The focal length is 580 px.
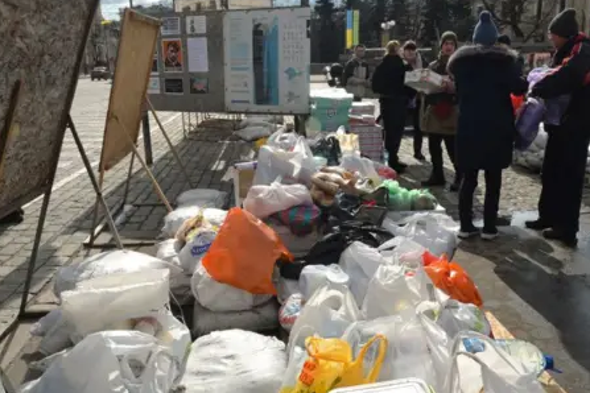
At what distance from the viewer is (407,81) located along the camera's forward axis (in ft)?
22.1

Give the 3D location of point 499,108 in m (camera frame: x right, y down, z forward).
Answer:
(1.75, -0.75, 4.85)

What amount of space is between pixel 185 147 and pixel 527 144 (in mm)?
6530

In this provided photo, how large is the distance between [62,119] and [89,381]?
1.93 m

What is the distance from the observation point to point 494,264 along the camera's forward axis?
182 inches

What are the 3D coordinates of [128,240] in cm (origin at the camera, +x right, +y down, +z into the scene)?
(-150, 40, 530)

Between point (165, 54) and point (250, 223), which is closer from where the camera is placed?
point (250, 223)

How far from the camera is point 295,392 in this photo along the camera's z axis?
7.10 feet

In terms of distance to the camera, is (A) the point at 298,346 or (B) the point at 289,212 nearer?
(A) the point at 298,346

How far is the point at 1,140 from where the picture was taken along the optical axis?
2.88 metres

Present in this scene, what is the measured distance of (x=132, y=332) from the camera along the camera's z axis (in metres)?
2.45

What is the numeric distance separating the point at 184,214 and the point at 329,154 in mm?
1996

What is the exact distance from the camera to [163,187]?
7.36 m

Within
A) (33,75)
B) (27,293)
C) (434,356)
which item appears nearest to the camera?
(434,356)

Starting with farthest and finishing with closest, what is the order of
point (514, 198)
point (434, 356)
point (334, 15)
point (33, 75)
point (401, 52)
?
point (334, 15), point (401, 52), point (514, 198), point (33, 75), point (434, 356)

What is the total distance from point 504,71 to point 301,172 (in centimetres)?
191

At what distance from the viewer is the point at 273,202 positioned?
4296 millimetres

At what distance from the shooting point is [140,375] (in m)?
2.33

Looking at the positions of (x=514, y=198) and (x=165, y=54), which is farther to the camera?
(x=165, y=54)

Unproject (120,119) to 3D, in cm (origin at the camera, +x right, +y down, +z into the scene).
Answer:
(-148, -66, 501)

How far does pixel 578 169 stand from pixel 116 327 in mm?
3947

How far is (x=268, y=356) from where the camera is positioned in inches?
101

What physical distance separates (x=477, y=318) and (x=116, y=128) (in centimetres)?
349
